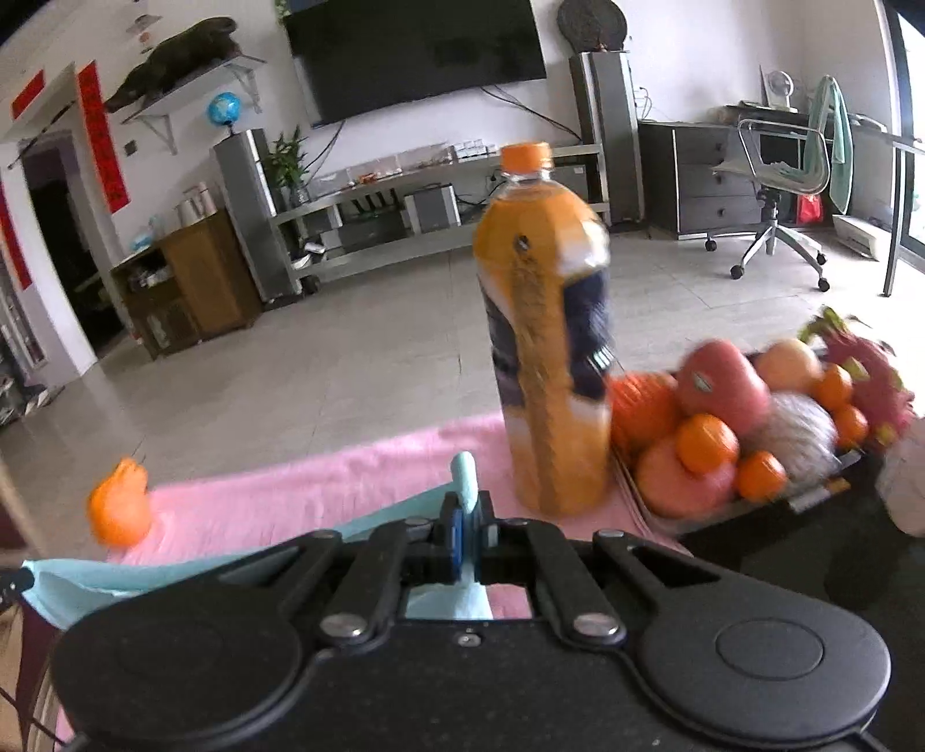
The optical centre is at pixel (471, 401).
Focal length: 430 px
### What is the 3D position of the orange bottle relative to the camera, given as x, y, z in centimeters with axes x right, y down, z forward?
(4.2, -3.0, 24.6)

